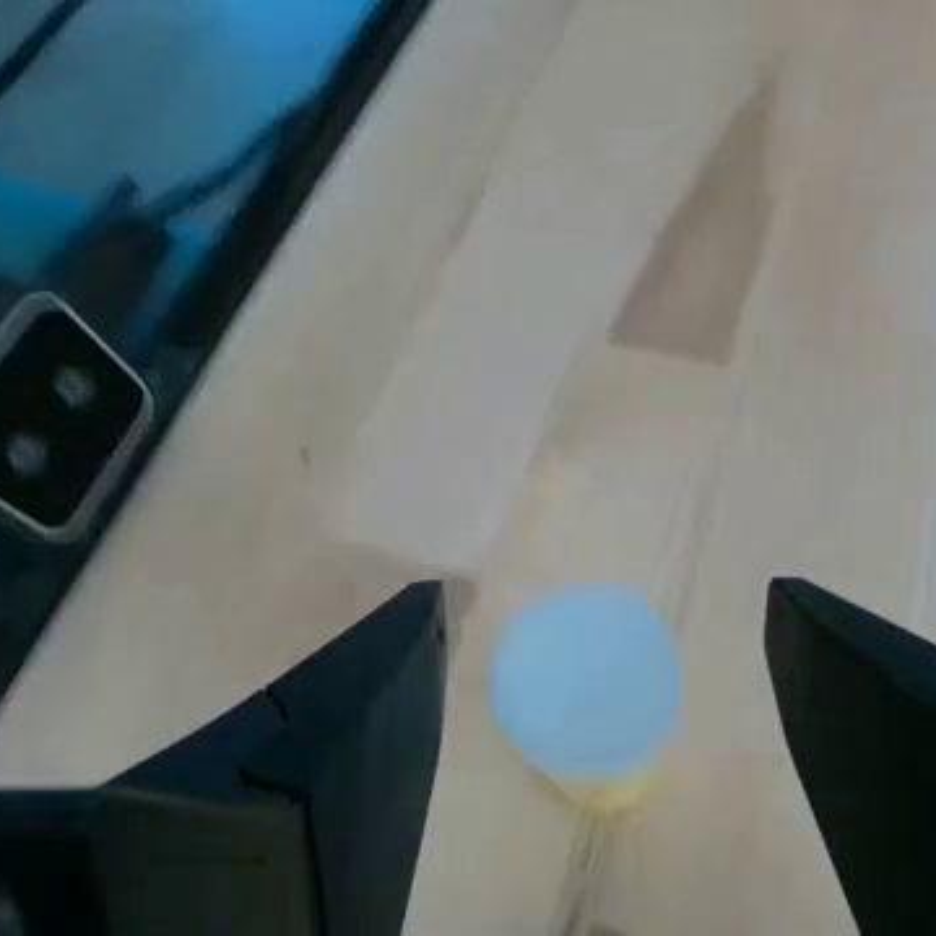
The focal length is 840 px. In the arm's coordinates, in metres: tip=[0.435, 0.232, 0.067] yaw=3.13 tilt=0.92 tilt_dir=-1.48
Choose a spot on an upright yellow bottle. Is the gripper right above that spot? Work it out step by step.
Upright yellow bottle: pixel (586, 695)
Spot straight below the gripper: (625, 636)
Error right in the image ≈ -0.006 m
Error up in the image ≈ -0.008 m
Image right, in the arm's axes = (cos(yaw), sin(yaw)) = (cos(3.13), sin(3.13)) = (-1.000, 0.012)
Image up, in the arm's axes = (-sin(yaw), cos(yaw)) = (-0.012, -1.000)
Move = error right × image right + error up × image up = -0.006 × (-1.000, 0.012) + (-0.008) × (-0.012, -1.000) = (0.006, 0.008) m
New position = tip + move = (0.435, 0.232) + (0.006, 0.008) = (0.441, 0.240) m
Length of the move = √(0.006² + 0.008²) = 0.010 m
Lined up (within 0.02 m)? 0.010 < 0.02, so yes
